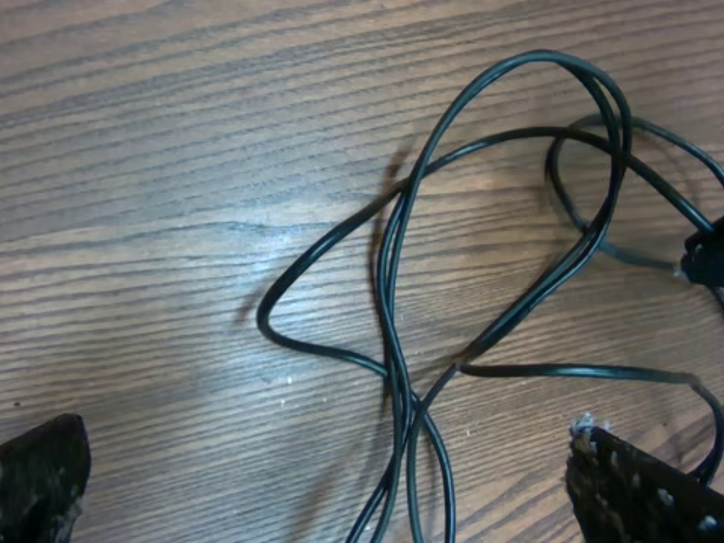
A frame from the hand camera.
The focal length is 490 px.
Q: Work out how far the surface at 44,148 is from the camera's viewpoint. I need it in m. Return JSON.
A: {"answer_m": 0.206}
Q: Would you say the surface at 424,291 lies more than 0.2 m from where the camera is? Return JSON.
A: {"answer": true}
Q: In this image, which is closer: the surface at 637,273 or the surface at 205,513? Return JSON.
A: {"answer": "surface at 205,513"}
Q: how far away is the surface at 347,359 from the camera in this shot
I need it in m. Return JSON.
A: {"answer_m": 0.237}
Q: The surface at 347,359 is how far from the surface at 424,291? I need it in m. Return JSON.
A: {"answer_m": 0.054}
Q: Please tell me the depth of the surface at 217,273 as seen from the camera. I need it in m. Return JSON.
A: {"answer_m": 0.223}
